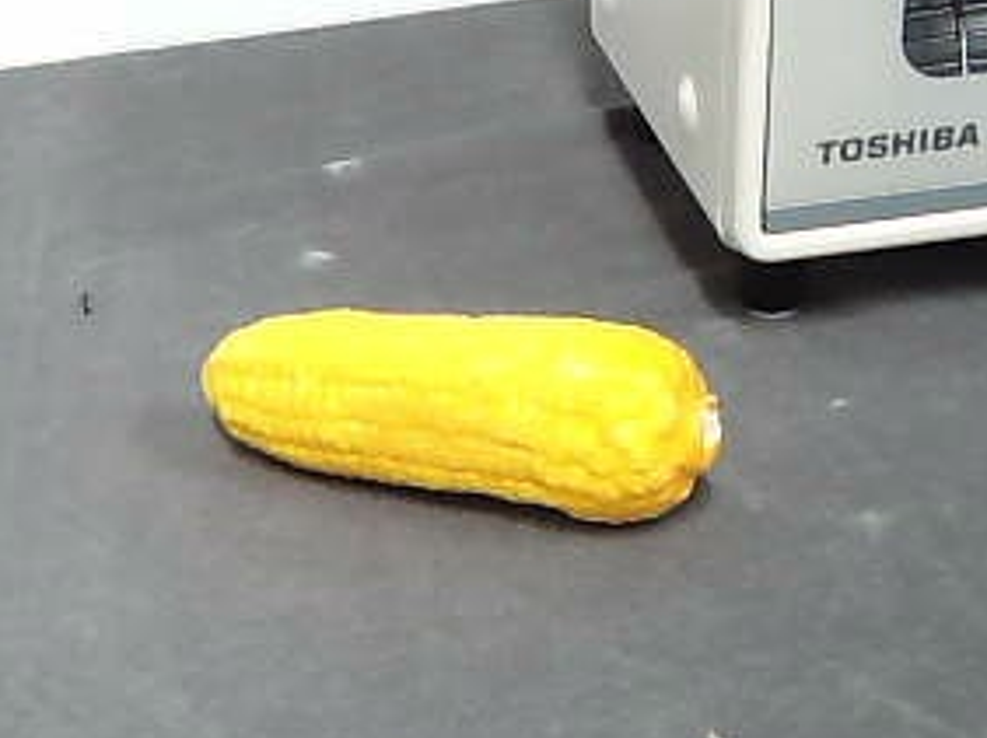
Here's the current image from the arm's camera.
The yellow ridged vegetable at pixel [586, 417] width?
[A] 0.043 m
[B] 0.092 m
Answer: [A] 0.043 m
